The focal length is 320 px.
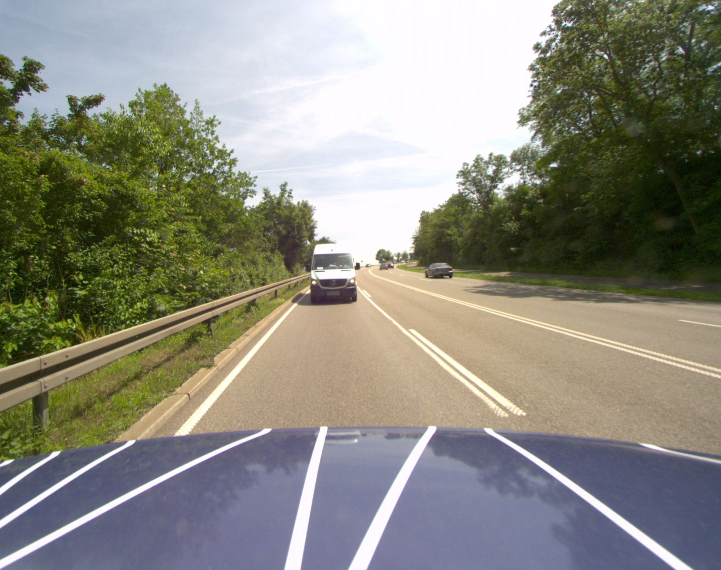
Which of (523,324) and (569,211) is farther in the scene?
(569,211)

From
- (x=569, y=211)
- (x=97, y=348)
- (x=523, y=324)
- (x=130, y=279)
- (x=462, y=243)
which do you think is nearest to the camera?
(x=97, y=348)

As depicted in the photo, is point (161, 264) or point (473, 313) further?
point (473, 313)

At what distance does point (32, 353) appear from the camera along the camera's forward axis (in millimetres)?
4179

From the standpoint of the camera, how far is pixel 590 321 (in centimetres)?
920

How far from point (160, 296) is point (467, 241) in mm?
51911

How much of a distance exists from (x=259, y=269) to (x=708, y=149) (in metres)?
26.4

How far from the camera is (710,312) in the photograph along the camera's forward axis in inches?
405

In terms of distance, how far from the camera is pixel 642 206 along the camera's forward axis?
2286cm

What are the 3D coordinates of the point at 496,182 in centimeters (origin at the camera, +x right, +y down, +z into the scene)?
(1795, -1395, 4508)

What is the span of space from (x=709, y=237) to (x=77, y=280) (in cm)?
2820

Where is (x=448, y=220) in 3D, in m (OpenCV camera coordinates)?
(17.05, -13.16, 66.46)

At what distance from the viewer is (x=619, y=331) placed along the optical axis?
7.86 m

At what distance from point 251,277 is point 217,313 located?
1070cm

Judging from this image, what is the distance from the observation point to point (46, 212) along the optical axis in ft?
16.9

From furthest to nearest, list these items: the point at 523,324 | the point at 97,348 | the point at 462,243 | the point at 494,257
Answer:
the point at 462,243, the point at 494,257, the point at 523,324, the point at 97,348

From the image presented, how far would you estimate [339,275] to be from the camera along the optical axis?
1355 cm

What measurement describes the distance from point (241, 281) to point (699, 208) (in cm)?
2447

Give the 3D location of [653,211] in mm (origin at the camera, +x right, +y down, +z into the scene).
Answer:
(20524, -5310, 25191)

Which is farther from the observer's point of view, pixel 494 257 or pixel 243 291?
pixel 494 257

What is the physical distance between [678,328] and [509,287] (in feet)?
37.3

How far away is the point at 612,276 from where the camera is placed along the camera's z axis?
2447cm

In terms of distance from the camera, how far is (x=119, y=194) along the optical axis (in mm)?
6183
